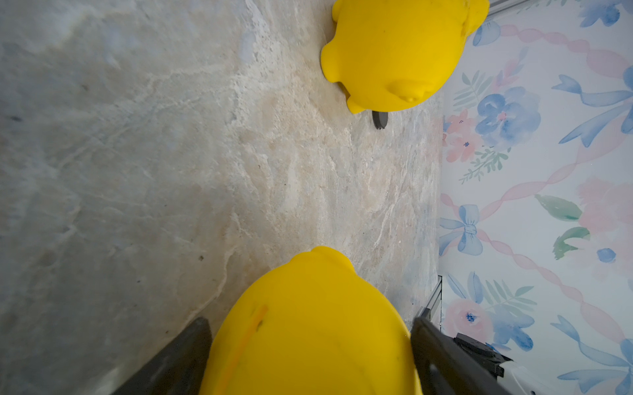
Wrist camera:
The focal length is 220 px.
How far do the fingertips need to slide left or right to match up with the piggy bank at column 394, row 50?
[A] left 0.057 m
[B] right 0.057 m
=> B
Homework: in the wrist camera image, how far above or below the gripper axis is the piggy bank at column 394, row 50?
[A] down 0.106 m
[B] up 0.106 m
=> B
How far ahead of your fingertips is the piggy bank at column 394, row 50, counting only the way the gripper faces?
[A] 0.116 m
[B] 0.168 m
=> A
